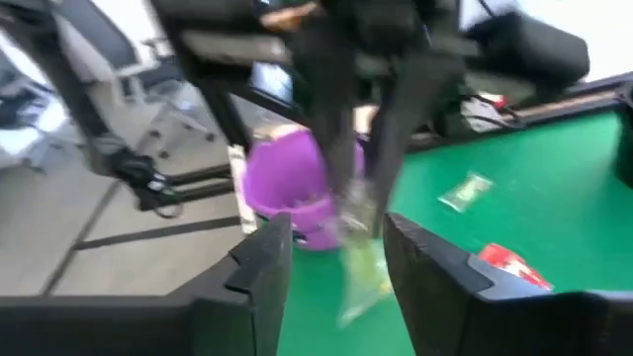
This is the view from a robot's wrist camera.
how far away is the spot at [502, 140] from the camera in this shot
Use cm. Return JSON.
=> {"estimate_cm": 53.9}
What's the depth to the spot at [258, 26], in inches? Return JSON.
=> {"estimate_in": 6.0}
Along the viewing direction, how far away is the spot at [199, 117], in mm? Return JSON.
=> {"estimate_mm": 2752}
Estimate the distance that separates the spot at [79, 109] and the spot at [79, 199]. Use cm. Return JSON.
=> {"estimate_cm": 241.1}
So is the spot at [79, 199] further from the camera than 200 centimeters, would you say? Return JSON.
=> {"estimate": true}
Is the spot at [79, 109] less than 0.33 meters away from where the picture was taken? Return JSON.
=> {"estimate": false}
